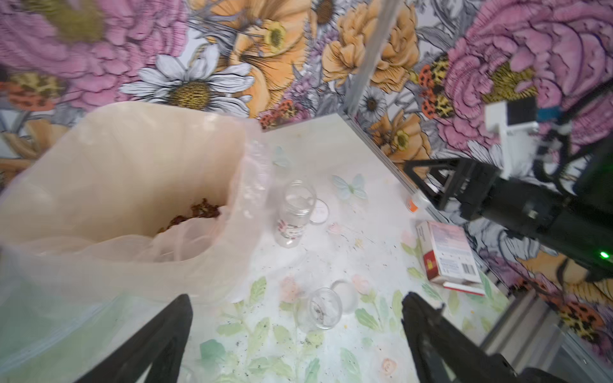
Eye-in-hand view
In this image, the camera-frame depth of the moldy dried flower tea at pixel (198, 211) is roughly 44.3 cm.
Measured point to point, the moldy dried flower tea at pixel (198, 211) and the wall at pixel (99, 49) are 32.6 cm apart.
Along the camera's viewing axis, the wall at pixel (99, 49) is 38.9 cm out.
